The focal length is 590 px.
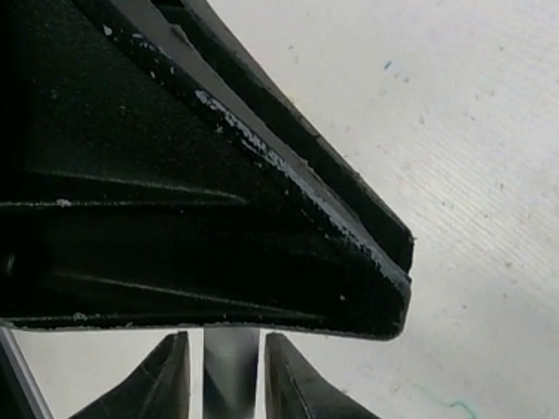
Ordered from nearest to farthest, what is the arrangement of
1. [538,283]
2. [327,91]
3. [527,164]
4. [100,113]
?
1. [100,113]
2. [538,283]
3. [527,164]
4. [327,91]

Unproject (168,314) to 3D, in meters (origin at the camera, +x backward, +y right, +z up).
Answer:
(-0.100, -0.019, -0.018)

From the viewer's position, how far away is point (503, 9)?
358 millimetres

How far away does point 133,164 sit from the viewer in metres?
0.091

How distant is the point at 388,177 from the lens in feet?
1.175

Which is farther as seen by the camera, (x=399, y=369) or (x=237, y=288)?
(x=399, y=369)

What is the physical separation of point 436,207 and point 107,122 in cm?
27.4

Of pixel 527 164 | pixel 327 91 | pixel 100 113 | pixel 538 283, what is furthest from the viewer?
pixel 327 91

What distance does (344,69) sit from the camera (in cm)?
39.8

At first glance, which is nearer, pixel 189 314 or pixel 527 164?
pixel 189 314

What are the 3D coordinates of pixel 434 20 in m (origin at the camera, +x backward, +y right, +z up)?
(-0.378, 0.095, 0.117)

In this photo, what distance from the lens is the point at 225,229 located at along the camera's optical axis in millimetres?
95

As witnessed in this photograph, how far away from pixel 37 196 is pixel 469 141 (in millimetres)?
292

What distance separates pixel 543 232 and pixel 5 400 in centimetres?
40.3

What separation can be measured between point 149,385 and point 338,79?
0.323 metres

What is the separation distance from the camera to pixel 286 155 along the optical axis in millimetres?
97

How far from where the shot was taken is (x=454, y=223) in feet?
1.084

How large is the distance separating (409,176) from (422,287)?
68 mm

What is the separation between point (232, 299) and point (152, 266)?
1.5 cm

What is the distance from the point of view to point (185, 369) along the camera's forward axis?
13.2cm

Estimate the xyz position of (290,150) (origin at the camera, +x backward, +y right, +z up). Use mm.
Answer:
(-104, 2, 10)

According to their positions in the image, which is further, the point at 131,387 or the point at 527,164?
the point at 527,164

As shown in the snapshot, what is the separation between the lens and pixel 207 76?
90 millimetres
